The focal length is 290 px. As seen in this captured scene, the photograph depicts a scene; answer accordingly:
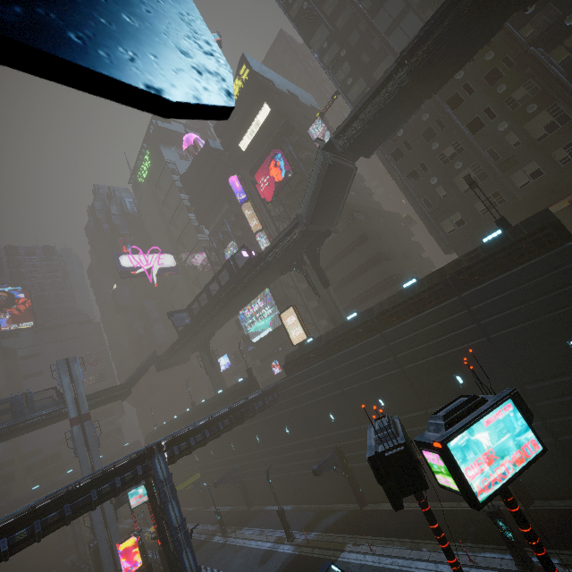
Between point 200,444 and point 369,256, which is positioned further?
point 369,256

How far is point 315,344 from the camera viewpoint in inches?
1057

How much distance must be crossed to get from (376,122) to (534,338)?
18.1 metres

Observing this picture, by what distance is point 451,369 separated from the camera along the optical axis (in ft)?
61.5

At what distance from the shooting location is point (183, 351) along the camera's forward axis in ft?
161

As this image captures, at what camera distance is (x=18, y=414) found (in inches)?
1371

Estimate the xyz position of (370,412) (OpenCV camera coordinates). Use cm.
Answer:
(683, 1023, 2312)

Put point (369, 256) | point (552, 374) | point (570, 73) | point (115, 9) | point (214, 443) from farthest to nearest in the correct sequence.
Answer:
point (214, 443) → point (369, 256) → point (570, 73) → point (552, 374) → point (115, 9)

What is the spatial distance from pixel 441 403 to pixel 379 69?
33242 millimetres

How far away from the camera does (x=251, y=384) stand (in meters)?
35.4

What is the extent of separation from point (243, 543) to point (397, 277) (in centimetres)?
3161

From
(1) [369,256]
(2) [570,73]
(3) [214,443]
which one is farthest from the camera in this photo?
(3) [214,443]

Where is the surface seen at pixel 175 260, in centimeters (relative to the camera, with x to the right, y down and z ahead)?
(-2832, -653, 7338)

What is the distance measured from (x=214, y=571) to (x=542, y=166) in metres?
43.1

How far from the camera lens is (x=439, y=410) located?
7918 mm

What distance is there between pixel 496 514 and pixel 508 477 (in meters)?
10.3

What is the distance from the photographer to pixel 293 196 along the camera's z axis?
4131 cm

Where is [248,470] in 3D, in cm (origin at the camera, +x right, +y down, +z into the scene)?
(-471, 2291, 3550)

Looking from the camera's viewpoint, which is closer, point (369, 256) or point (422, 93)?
point (422, 93)

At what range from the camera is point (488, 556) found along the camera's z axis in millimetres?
14492

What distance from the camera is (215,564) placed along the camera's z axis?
86.2ft

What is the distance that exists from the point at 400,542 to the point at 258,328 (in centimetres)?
3263

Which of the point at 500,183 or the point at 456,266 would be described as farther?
the point at 500,183
